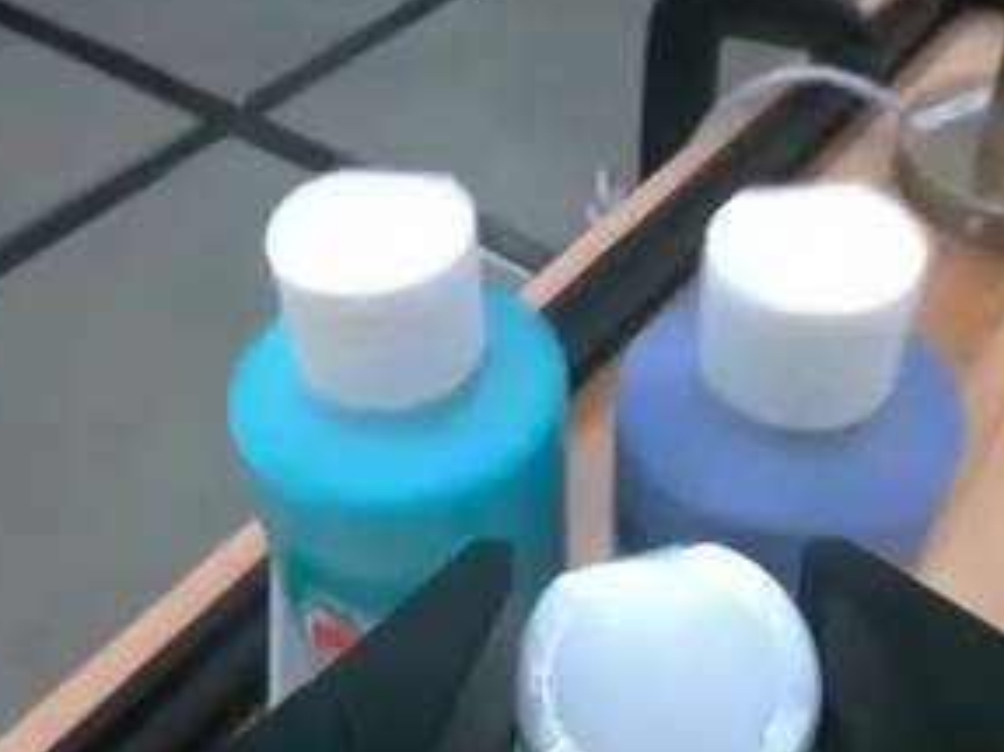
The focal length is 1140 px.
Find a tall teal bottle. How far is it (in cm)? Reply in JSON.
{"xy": [397, 386], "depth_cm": 15.1}
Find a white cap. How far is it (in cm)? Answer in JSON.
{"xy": [372, 229], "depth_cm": 14.5}
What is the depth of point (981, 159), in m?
0.405
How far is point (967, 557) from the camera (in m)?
0.306
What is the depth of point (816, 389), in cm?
15.1
